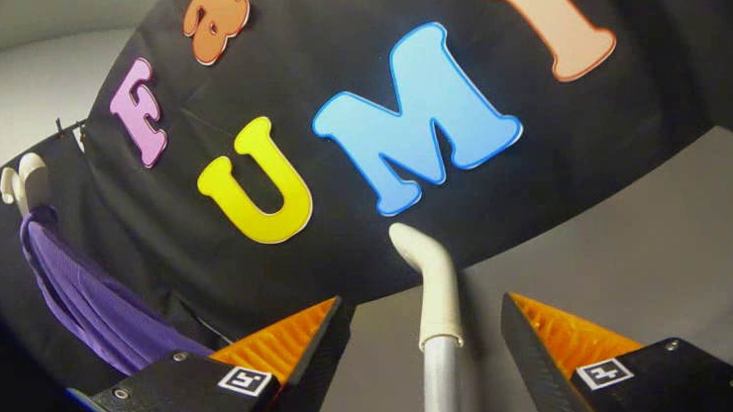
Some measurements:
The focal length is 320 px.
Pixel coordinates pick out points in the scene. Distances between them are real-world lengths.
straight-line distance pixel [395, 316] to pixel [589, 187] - 0.48 meters.
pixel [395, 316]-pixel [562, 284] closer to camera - Pixel [562, 284].
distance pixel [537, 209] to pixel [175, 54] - 1.01 meters.
